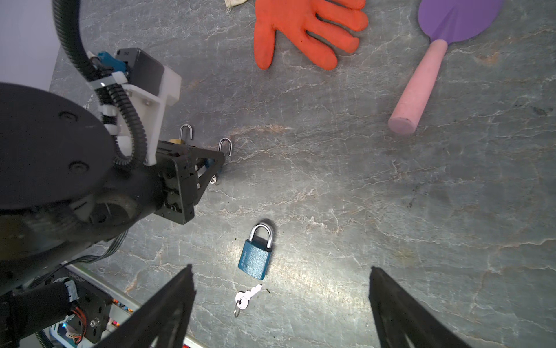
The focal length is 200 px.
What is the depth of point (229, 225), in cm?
27.6
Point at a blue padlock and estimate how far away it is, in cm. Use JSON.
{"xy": [255, 254], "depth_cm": 24.5}
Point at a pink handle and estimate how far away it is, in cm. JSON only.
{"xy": [404, 119], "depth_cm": 18.6}
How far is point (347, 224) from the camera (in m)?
0.229
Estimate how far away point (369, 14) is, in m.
0.245
